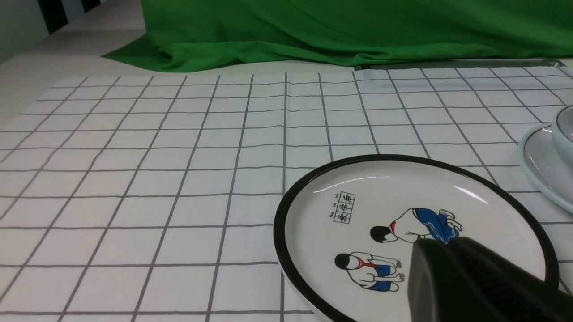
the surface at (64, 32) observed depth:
75.9 cm
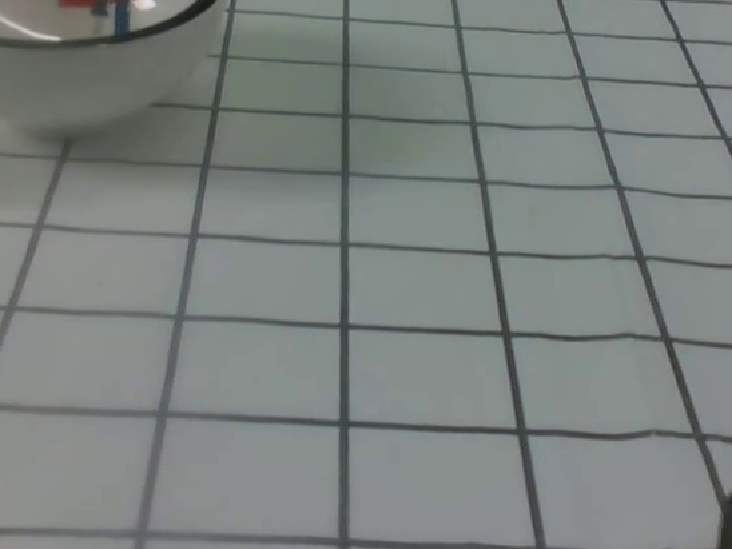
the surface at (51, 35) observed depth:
45.7 cm
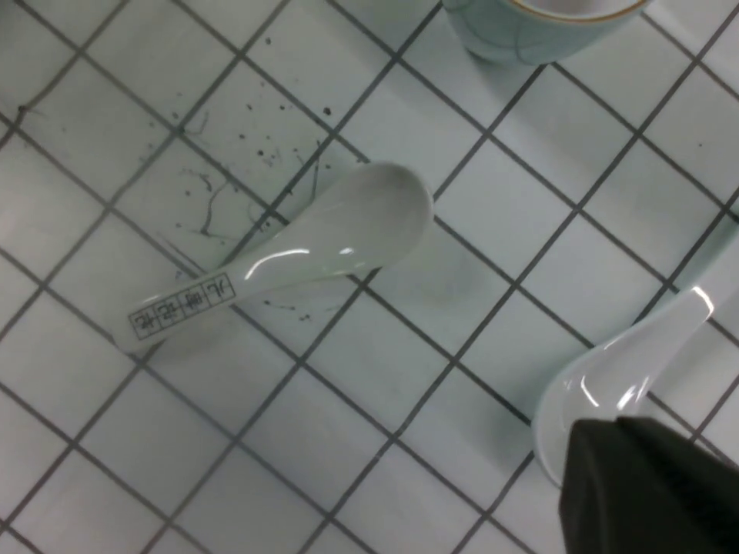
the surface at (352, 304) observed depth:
28.1 cm
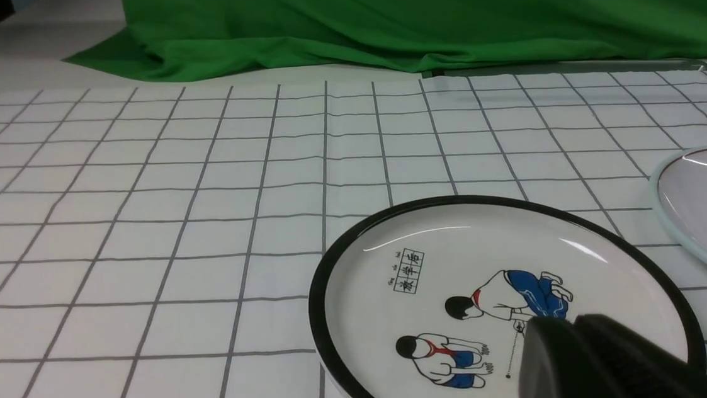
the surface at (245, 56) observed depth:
60.6 cm
